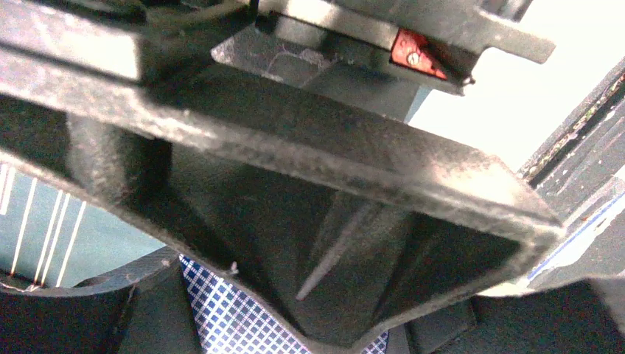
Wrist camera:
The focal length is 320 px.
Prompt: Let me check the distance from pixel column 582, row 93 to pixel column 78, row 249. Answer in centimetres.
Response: 42.4

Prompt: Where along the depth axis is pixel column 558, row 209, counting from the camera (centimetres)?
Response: 26.2

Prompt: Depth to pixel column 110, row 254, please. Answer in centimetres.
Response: 28.4

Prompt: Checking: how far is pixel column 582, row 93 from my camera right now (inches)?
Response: 8.8

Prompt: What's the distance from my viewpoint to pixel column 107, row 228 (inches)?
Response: 10.7

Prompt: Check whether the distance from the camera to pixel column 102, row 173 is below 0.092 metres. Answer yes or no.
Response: Yes.

